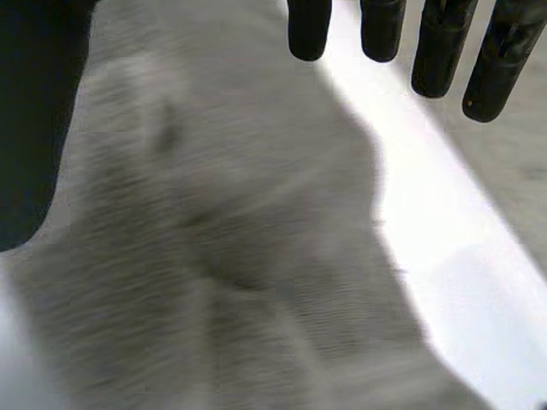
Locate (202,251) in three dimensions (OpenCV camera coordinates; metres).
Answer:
(-0.040, 0.027, 0.265)

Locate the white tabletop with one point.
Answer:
(471, 262)

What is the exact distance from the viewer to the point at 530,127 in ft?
2.055

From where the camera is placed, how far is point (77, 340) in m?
0.196

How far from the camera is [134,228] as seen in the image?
0.795ft

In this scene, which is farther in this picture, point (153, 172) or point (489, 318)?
point (489, 318)

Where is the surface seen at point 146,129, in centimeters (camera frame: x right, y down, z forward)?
(-7.8, -4.7, 29.0)

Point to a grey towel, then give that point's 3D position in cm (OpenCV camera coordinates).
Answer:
(235, 296), at (-2.1, 5.2, 26.0)

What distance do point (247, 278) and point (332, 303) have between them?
0.225 feet

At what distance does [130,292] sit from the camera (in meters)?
0.221

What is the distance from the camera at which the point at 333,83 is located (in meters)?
0.518

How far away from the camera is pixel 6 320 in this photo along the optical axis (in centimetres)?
18.4

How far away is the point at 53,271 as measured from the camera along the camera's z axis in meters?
0.206

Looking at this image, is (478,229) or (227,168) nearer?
(227,168)

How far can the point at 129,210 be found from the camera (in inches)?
9.70

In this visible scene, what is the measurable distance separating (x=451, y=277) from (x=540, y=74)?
35.6 cm

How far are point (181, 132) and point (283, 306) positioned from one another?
0.437 ft

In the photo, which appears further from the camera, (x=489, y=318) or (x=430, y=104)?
(x=430, y=104)

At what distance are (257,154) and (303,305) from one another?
0.121 meters
